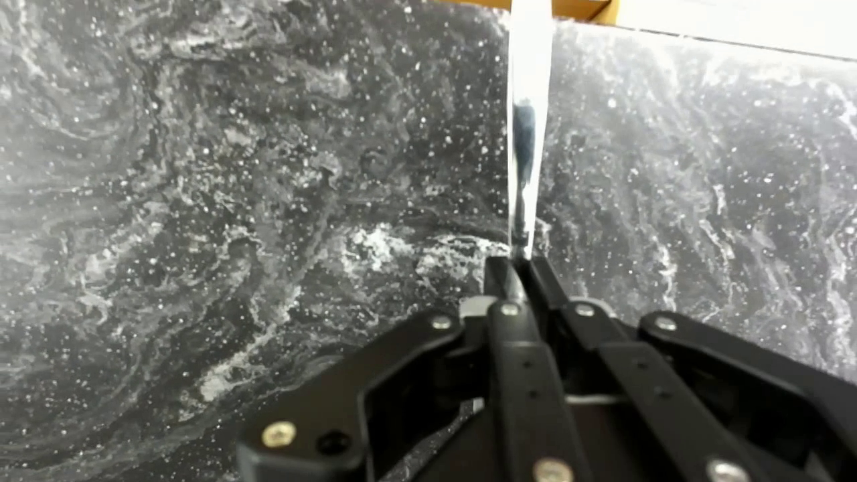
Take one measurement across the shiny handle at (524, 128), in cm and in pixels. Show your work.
Physical span ≈ 1.1 cm
Edges: (507, 128), (544, 130)
Span in the image = √((544 - 507)² + (130 - 128)²) = 37 px
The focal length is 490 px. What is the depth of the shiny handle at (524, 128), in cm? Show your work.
Depth = focal length × physical span / span in the image = 490 × 1.1 / 37 = 14.6 cm
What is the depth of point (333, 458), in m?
0.086
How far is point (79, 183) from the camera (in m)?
0.206
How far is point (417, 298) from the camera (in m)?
0.211
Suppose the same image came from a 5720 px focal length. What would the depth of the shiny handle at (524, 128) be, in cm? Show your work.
Depth = focal length × physical span / span in the image = 5720 × 1.1 / 37 = 170.1 cm
